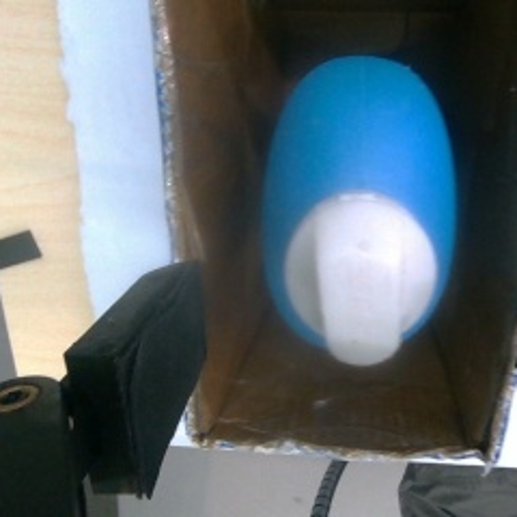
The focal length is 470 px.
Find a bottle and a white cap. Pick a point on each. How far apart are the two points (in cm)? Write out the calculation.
Bottle: at (360, 203), depth ~ 9.8 cm
White cap: at (360, 270), depth ~ 9.3 cm
Difference in the image plane ~ 1.4 cm
Depth difference = 9.8 - 9.3 = 0.5 cm
Straight-line distance = sqrt(difference in the image plane**2 + depth difference**2) = sqrt(1.4**2 + 0.5**2) = 1.5 cm
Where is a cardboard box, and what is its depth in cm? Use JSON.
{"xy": [496, 52], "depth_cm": 16.1}
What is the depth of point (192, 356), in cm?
9.1
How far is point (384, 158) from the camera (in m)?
0.11
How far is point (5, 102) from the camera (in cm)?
30.1
